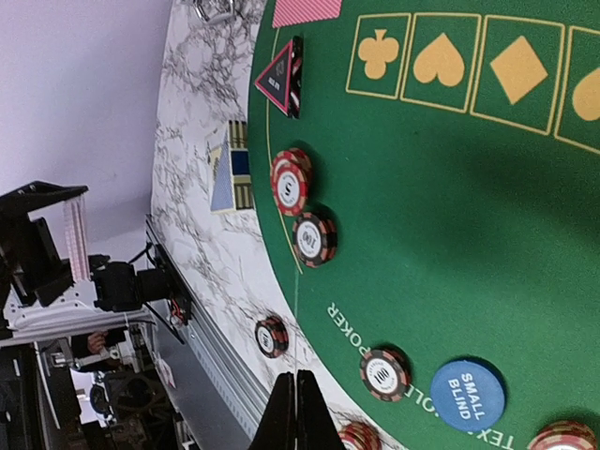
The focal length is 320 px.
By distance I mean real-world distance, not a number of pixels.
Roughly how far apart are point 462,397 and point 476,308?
0.178ft

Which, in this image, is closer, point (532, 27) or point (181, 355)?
point (532, 27)

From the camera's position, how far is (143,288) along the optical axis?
1.758ft

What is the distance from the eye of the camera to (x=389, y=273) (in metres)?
0.192

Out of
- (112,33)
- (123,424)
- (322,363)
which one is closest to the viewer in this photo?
(322,363)

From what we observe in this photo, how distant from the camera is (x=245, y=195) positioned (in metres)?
0.311

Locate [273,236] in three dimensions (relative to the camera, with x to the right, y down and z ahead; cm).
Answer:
(-1.7, 1.3, 29.0)

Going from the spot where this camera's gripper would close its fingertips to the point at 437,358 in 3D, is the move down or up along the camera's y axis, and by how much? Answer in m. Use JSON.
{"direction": "down", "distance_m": 0.028}

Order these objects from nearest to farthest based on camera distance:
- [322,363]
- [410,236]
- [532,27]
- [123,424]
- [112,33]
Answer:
[532,27] → [410,236] → [322,363] → [112,33] → [123,424]

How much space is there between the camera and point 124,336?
1302mm

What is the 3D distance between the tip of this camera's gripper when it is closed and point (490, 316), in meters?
0.111

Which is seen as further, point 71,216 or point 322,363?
point 322,363

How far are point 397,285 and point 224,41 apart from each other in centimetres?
33.6

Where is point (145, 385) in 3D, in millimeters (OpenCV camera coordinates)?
(-1356, 1508, 2522)

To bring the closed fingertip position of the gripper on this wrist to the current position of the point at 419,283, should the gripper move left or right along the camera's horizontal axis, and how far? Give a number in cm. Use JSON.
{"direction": "right", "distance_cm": 7.3}

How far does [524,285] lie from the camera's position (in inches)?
4.94

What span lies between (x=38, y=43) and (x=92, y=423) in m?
3.611

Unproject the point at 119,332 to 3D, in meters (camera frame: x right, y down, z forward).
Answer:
(-0.807, 0.512, 1.305)

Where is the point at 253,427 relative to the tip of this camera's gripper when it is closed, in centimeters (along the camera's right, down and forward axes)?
(-5.4, 22.7, 28.6)

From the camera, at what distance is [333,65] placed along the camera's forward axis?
0.211m

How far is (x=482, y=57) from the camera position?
5.07 inches

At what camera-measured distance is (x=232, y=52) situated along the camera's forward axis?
0.330 metres

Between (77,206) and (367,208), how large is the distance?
20.7 centimetres

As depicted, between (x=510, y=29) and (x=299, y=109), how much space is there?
6.55 inches

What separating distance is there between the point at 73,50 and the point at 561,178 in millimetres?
730

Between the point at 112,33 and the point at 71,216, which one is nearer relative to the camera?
the point at 71,216

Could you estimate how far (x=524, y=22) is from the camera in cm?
10.6
